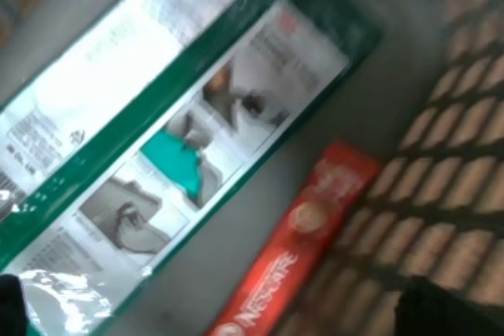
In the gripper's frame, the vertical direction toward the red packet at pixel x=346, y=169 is down.
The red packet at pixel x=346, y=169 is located 212mm from the end effector's fingertips.
